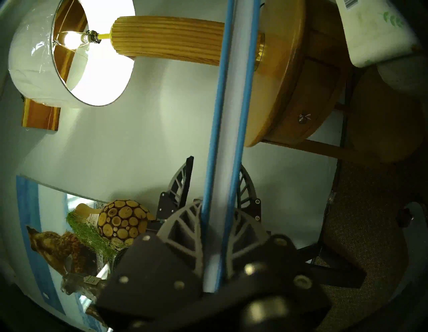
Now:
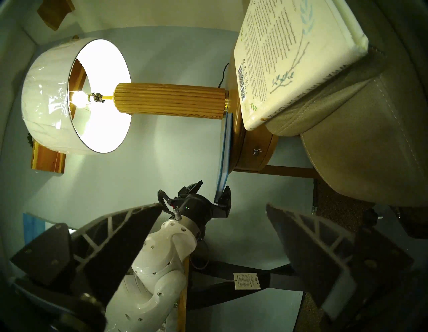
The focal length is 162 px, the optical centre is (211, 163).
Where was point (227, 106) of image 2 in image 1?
[261, 54]
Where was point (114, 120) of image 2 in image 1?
[113, 66]
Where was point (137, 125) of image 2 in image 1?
[140, 74]
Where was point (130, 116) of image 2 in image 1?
[132, 61]
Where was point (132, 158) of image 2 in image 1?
[133, 116]
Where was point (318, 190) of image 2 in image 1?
[340, 173]
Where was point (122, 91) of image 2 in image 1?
[121, 25]
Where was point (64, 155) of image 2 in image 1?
[58, 110]
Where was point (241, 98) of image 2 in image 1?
[346, 7]
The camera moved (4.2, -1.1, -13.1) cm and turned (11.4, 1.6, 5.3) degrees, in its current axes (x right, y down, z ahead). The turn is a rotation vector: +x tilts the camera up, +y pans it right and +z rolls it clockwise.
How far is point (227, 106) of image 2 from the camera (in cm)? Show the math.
Same point in image 1: (261, 54)
Lens distortion: too large to triangulate
Estimated depth ≈ 59.1 cm
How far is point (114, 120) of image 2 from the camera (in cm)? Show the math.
Same point in image 1: (113, 66)
Lens distortion: too large to triangulate
Estimated depth ≈ 80.6 cm
